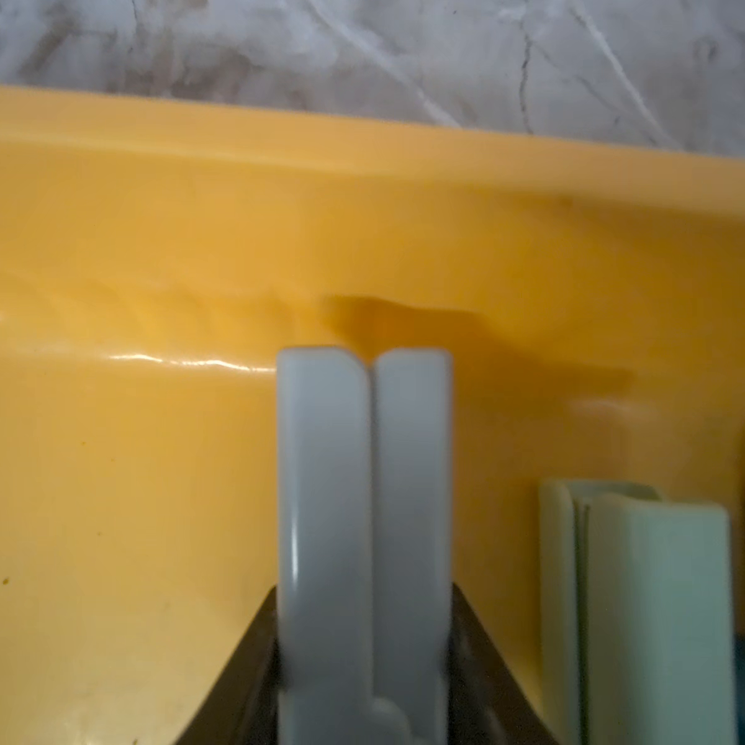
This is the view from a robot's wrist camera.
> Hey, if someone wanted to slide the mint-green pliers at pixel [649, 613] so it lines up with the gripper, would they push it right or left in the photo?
left
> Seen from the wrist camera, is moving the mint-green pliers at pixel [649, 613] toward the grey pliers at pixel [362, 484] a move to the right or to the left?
left
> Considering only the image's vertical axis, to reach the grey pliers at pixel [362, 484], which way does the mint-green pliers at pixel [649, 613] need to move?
up
